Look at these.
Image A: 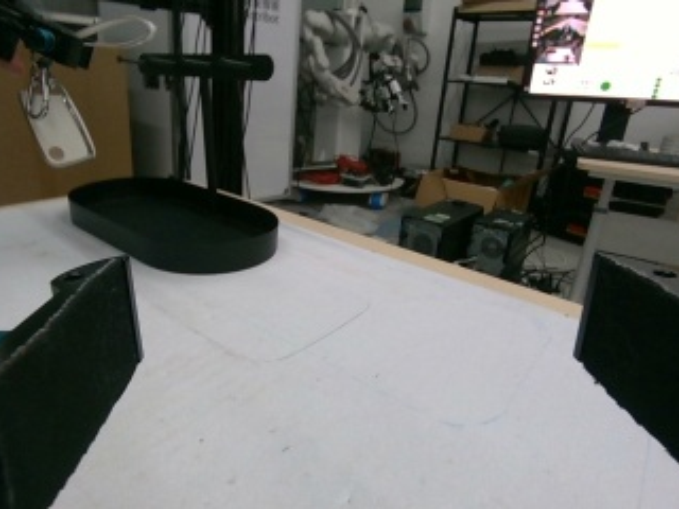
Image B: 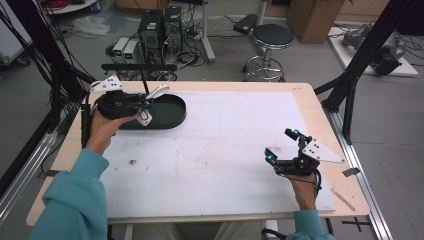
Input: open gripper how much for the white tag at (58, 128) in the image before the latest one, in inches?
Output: roughly 1.6 in
